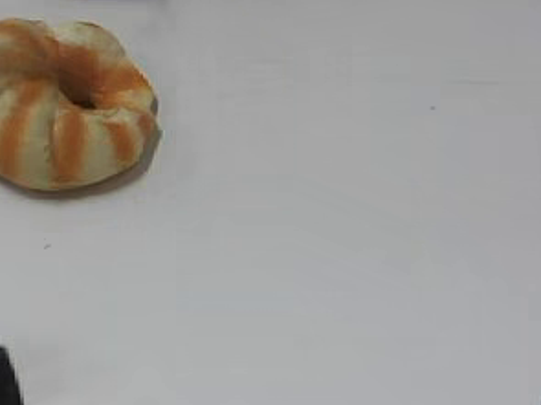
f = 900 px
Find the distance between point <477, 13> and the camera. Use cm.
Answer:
49.5 cm
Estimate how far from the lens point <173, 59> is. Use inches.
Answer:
19.0 in
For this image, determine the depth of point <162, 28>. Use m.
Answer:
0.499 m
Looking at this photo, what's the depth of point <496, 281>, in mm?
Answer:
382 mm
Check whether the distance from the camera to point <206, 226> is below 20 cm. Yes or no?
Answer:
no
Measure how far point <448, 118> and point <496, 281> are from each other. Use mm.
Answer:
99 mm
